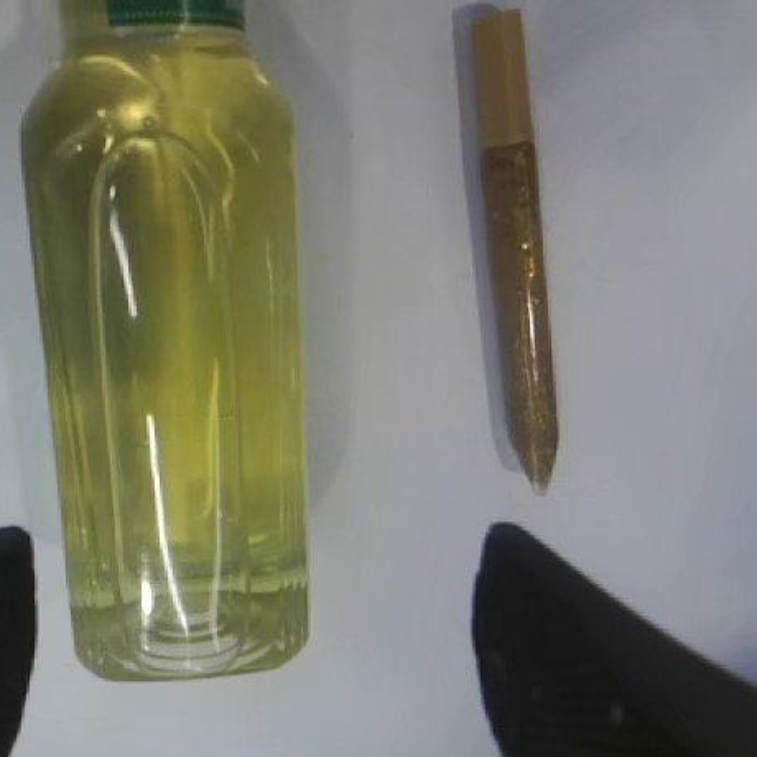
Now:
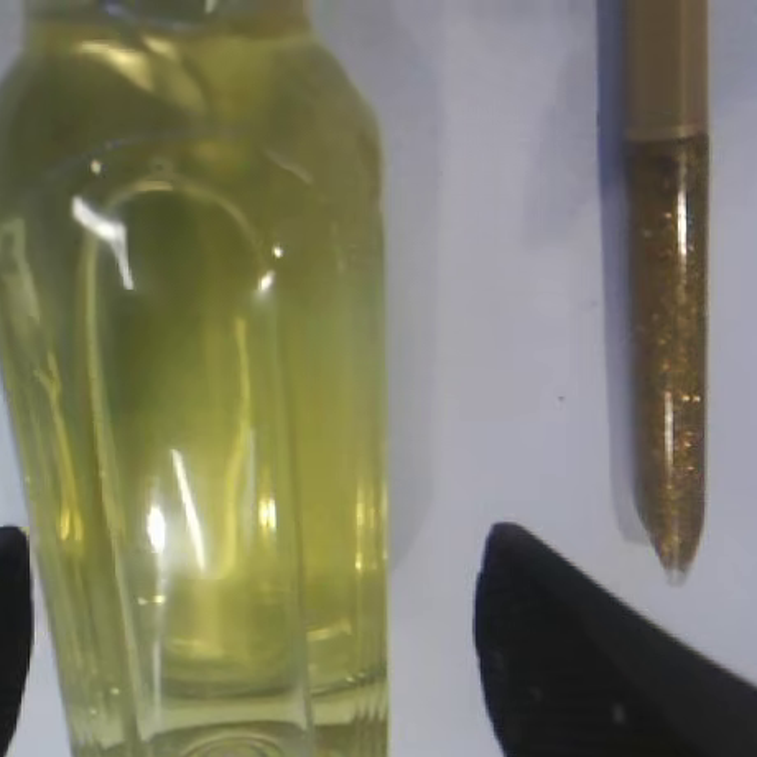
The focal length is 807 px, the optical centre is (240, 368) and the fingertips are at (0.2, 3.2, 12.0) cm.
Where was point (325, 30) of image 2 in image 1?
[261, 59]
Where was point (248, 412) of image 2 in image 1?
[205, 332]
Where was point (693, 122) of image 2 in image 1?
[523, 133]
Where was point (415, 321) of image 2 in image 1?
[335, 285]
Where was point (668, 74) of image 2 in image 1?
[503, 100]
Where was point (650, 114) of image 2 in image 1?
[495, 129]
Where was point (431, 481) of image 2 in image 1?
[353, 419]
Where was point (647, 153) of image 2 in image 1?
[492, 157]
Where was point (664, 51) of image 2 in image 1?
[499, 85]
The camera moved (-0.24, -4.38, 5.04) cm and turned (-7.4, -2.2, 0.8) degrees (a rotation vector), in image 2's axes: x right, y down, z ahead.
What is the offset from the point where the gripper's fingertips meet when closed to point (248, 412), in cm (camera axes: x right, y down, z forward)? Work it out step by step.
In image 1: (205, 332)
Lens distortion: small
With the camera's turn undone = (205, 332) rotated by (7.4, 2.2, -0.8) degrees = (235, 227)
Disparity in y = 227 − 412 = -185 px
Pixels from centre = 227 − 368 = -141 px
Depth = (focal length × move down − pixels from centre × move ahead) / disparity = (807 × (-4.38) − (-141) × 5.04) / (-185) = (-3534.66 − (-710.64)) / (-185) = -2824.02 / (-185) = 15.3 cm
Right of the camera = (x − centre x) × depth / focal length = (248 − 240) × 15.3 / 807 = 0.2 cm
Down from the camera = (y − centre y) × depth / focal length = (412 − 368) × 15.3 / 807 = 0.8 cm
Offset = (right, down, depth) − fingertips = (0.2, 0.8, 15.3) − (0.2, 3.2, 12.0) = (0.0, -2.4, 3.3) cm
If I closed now, would that point be between the fingertips? no
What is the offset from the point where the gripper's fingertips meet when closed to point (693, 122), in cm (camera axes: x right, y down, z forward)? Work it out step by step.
In image 1: (523, 133)
Lens distortion: small
With the camera's turn undone = (523, 133) rotated by (7.4, 2.2, -0.8) degrees = (569, 6)
Disparity in x = 569 − 693 = -124 px
Pixels from centre = 569 − 240 = 329 px
Depth = (focal length × move right − pixels from centre × move ahead) / disparity = (807 × (-0.24) − 329 × 5.04) / (-124) = (-193.68 − 1658.16) / (-124) = -1851.84 / (-124) = 14.9 cm
Right of the camera = (x − centre x) × depth / focal length = (693 − 240) × 14.9 / 807 = 8.4 cm
Down from the camera = (y − centre y) × depth / focal length = (122 − 368) × 14.9 / 807 = -4.5 cm
Offset = (right, down, depth) − fingertips = (8.4, -4.5, 14.9) − (0.2, 3.2, 12.0) = (8.2, -7.7, 2.9) cm
If I closed now, would that point be between the fingertips? no
